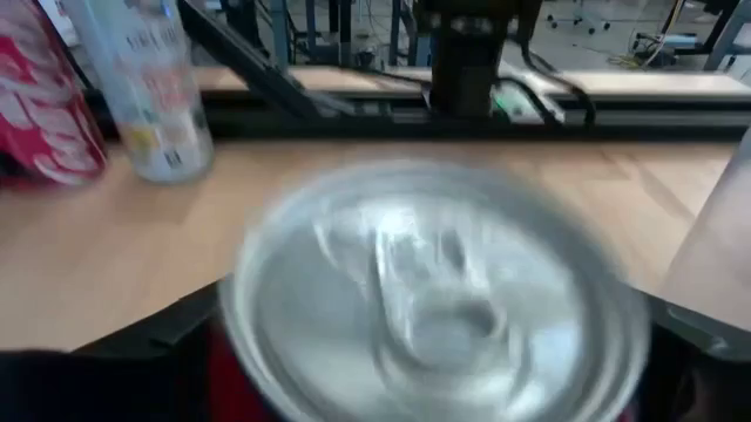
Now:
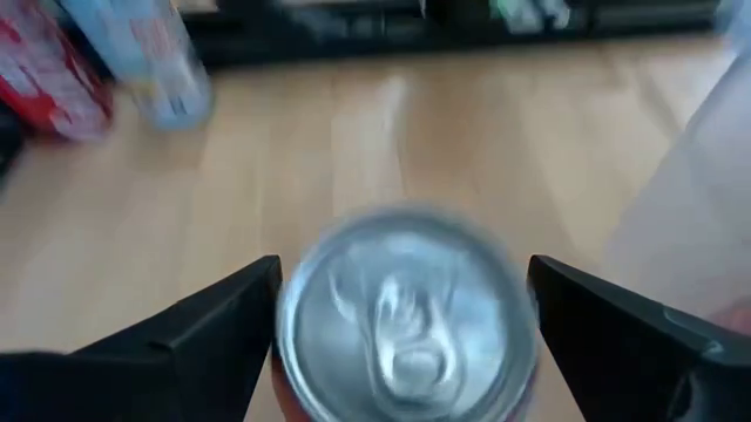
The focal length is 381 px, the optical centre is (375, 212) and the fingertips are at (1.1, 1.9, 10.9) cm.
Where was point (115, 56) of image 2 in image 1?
[120, 100]
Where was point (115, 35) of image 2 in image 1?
[125, 77]
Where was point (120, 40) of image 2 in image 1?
[129, 83]
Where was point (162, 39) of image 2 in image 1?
[173, 88]
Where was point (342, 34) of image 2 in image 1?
[350, 112]
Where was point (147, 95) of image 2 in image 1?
[143, 143]
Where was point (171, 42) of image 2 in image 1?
[182, 95]
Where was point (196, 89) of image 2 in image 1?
[196, 145]
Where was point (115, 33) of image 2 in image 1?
[126, 75]
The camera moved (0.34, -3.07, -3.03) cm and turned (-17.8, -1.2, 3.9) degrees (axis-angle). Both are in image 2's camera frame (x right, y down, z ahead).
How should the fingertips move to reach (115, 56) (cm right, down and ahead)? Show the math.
Match in image 1: (120, 100)
Lens distortion: small
With the camera's turn undone = (120, 100) rotated by (17.8, 1.2, -3.9) degrees = (82, -22)
Disparity in y = -22 − 56 = -78 px
Pixels from centre = -22 − 212 = -234 px
Depth = (focal length × move down − pixels from centre × move ahead) ÷ disparity = (381 × (-3.07) − (-234) × (-3.03)) ÷ (-78) = (-1169.67 − 709.02) ÷ (-78) = -1878.69 ÷ (-78) = 24.1 cm
Right of the camera ≈ -16.7 cm
Down from the camera ≈ -10.0 cm
From the fingertips = (right, down, depth) − fingertips = (-16.7, -10.0, 24.1) − (1.1, 1.9, 10.9) = (-17.8, -11.9, 13.2) cm
Between the fingers? no
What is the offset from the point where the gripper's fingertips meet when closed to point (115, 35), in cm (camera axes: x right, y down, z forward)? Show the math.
Match in image 1: (125, 77)
Lens distortion: small
With the camera's turn undone = (125, 77) rotated by (17.8, 1.2, -3.9) degrees = (80, -53)
Disparity in y = -53 − 35 = -88 px
Pixels from centre = -53 − 212 = -265 px
Depth = (focal length × move down − pixels from centre × move ahead) ÷ disparity = (381 × (-3.07) − (-265) × (-3.03)) ÷ (-88) = (-1169.67 − 802.95) ÷ (-88) = -1972.62 ÷ (-88) = 22.4 cm
Right of the camera ≈ -15.5 cm
Down from the camera ≈ -10.5 cm
From the fingertips = (right, down, depth) − fingertips = (-15.5, -10.5, 22.4) − (1.1, 1.9, 10.9) = (-16.6, -12.4, 11.5) cm
Between the fingers? no
